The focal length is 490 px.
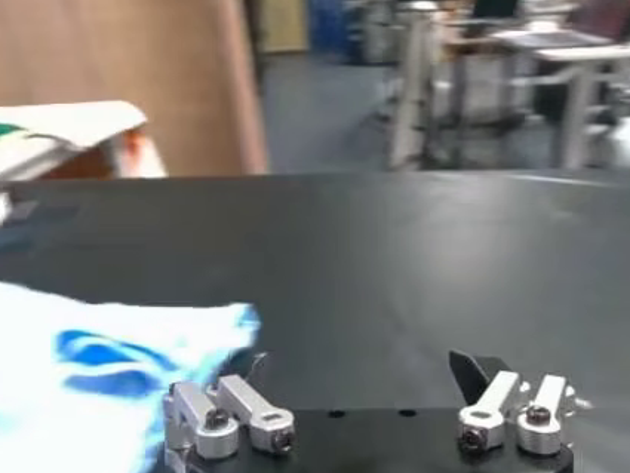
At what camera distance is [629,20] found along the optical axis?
1.383m

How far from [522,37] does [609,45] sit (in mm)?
333

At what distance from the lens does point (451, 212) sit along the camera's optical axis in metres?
0.548

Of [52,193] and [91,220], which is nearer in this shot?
[91,220]

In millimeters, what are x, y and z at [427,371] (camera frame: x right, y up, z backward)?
(80, -96, -341)

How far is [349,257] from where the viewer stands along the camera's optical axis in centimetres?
48.7

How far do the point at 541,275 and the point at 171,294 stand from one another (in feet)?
1.117

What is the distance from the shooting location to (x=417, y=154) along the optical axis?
102.42 inches

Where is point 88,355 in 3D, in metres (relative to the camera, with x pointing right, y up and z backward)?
(-0.163, -0.086, -0.355)

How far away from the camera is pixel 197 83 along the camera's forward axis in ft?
6.498

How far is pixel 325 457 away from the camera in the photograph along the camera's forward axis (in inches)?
5.57

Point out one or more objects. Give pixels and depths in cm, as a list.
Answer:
- shirt (25, 375): 35.7 cm

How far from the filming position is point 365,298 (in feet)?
1.391

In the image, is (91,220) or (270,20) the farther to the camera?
(270,20)

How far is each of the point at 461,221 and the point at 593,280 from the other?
153mm

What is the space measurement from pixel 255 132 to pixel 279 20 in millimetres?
5405

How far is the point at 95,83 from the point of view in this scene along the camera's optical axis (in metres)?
1.852

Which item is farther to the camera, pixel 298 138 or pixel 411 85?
pixel 298 138
